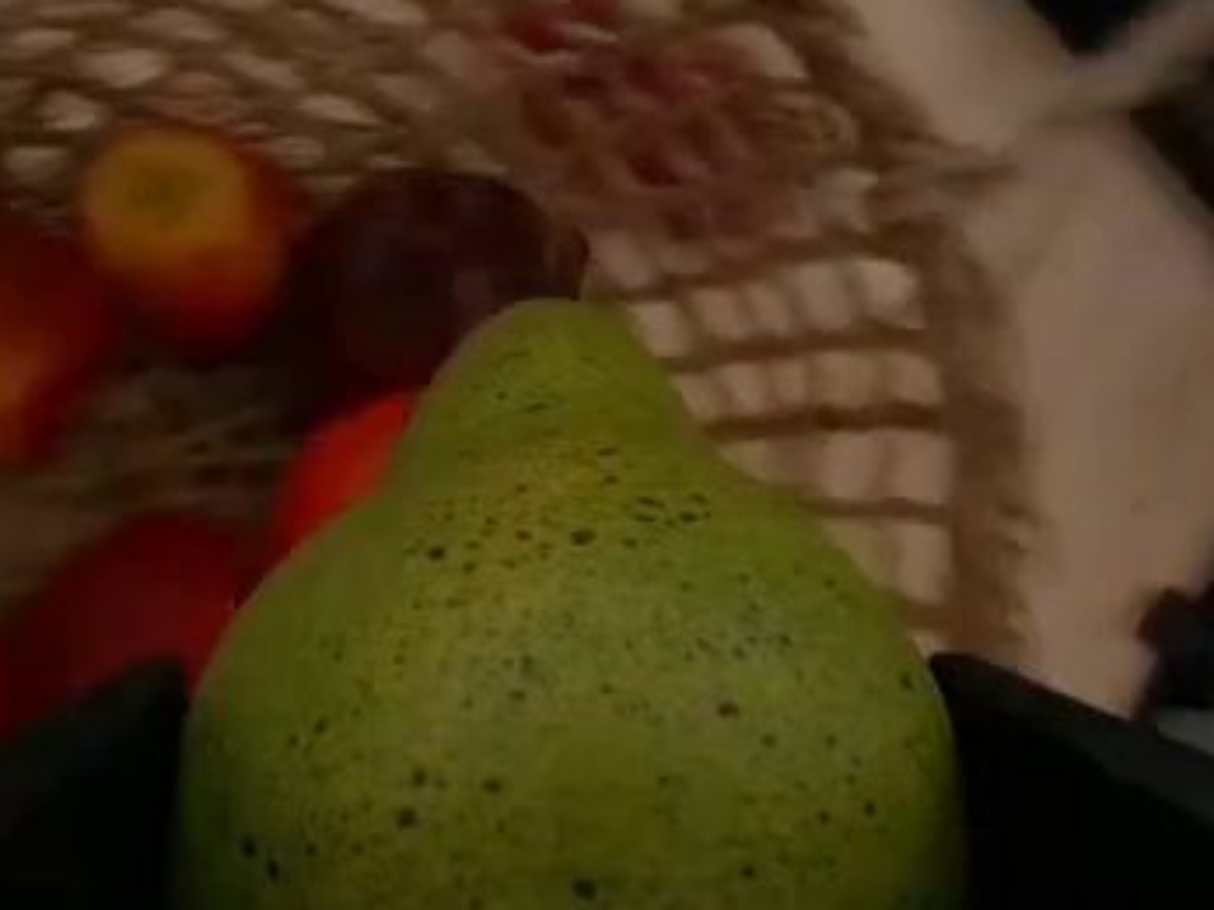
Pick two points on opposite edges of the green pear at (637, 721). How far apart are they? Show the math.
Real size: about 6.4 cm
Endpoints: (187, 721), (949, 721)
Size in the image = 949 - 187 = 762 px
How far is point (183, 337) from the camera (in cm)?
32.4
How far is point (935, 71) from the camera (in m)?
0.496
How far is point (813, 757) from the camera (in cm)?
8.2
